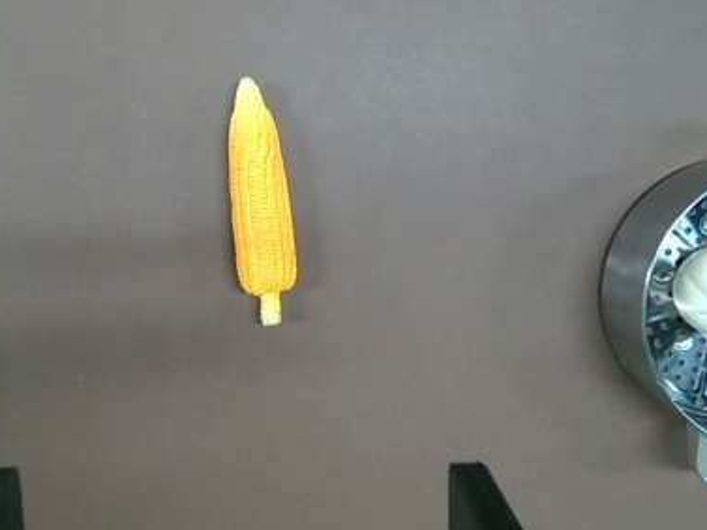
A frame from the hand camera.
### What's the corn's width? Measure in millimetres. A rough figure will do. Write numbers in words.
Forty-six millimetres.

### What would the corn measure tip to tip? Measure in millimetres. A rough figure will do. Write numbers in words.
Two hundred ten millimetres.

### Please report the distance between the lens and the corn. Measure in millimetres. A rough figure will do. Write numbers in words.
Five hundred ninety-two millimetres.

